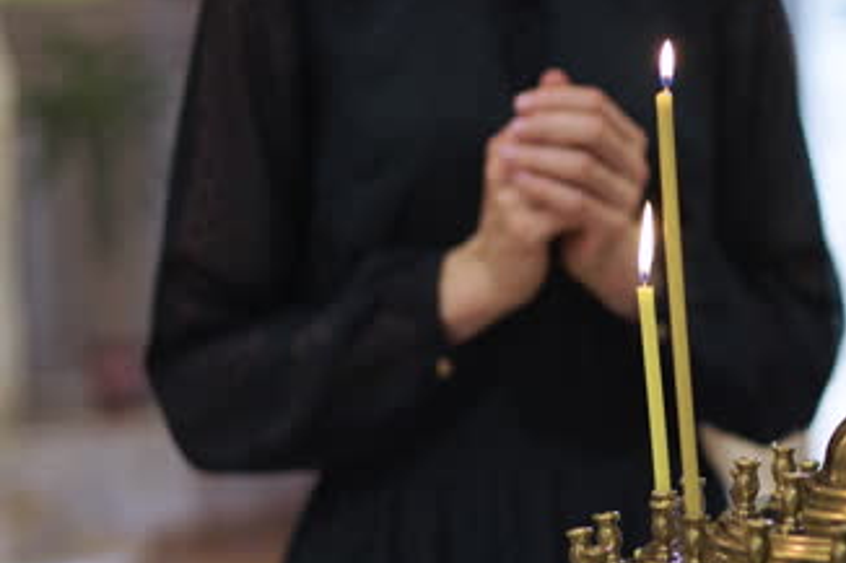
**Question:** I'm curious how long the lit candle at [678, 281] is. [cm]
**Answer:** Roughly 21.6 cm.

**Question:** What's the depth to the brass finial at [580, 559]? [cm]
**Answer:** Roughly 140.5 cm.

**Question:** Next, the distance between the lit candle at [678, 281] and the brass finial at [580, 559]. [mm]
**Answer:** Roughly 140 mm.

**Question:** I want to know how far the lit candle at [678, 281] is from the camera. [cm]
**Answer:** Roughly 145.1 cm.

